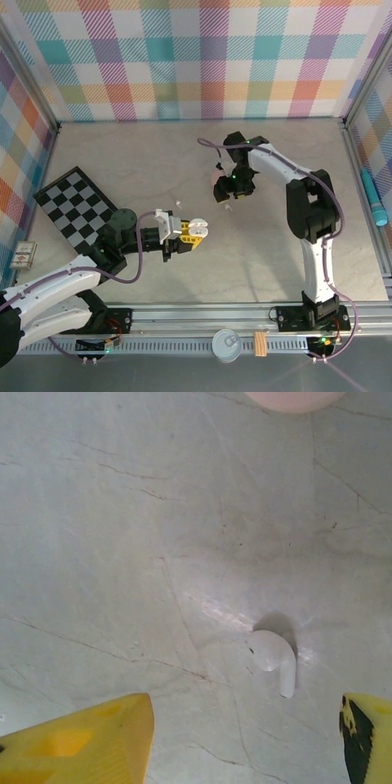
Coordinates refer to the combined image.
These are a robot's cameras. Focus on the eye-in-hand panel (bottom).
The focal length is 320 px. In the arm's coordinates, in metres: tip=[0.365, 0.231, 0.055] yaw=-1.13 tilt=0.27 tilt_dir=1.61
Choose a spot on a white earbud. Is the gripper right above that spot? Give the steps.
White earbud: pixel (275, 655)
Going straight down, the gripper lands at: (269, 640)
Error right in the picture: about 0.002 m
Error up in the picture: about -0.007 m
Picture right, in the arm's axes = (cos(yaw), sin(yaw)) = (cos(-1.13), sin(-1.13)) = (0.427, -0.904)
Picture up, in the arm's axes = (-sin(yaw), cos(yaw)) = (0.904, 0.427)
Move = error right * picture right + error up * picture up = 0.002 * (0.427, -0.904) + (-0.007) * (0.904, 0.427) = (-0.005, -0.005) m
Goal = tip + move = (0.365, 0.231) + (-0.005, -0.005) = (0.360, 0.226) m
Distance to move = sqrt((-0.005)^2 + (-0.005)^2) = 0.007 m
Lined up (within 0.02 m)? 0.007 < 0.02, so yes
